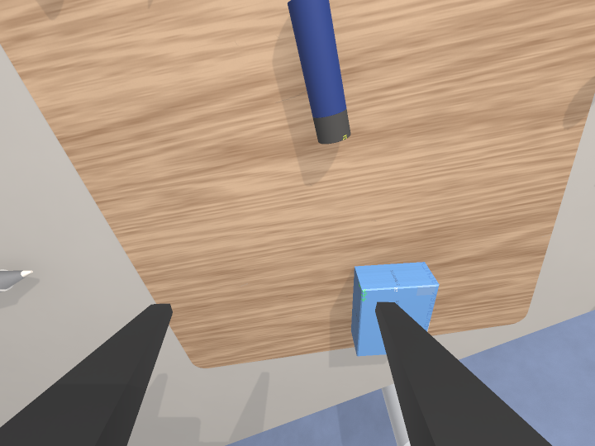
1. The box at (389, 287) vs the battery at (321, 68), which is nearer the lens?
the battery
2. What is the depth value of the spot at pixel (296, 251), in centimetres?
approx. 21.3 centimetres
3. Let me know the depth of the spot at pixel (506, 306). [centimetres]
approx. 24.9 centimetres
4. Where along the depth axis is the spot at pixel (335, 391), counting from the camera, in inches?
approx. 12.1 inches
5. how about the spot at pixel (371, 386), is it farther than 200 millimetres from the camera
yes
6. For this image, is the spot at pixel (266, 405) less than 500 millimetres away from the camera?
yes
